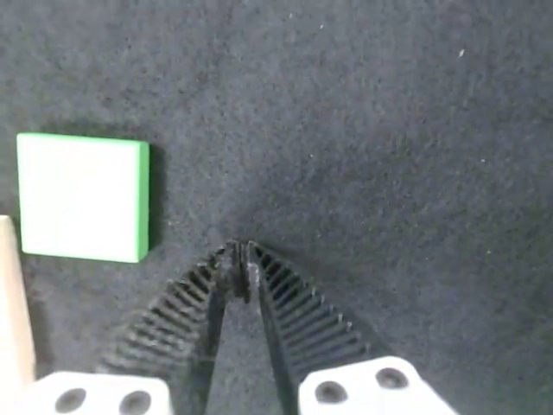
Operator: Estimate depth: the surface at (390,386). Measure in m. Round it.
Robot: Roughly 0.08m
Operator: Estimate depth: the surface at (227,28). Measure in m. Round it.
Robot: Roughly 0.11m
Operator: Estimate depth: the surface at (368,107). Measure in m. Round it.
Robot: Roughly 0.11m
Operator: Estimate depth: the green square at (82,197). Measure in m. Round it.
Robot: Roughly 0.11m
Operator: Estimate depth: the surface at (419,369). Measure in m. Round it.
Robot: Roughly 0.13m
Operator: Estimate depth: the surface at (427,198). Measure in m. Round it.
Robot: Roughly 0.12m
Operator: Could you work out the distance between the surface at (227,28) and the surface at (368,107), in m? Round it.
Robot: Roughly 0.05m
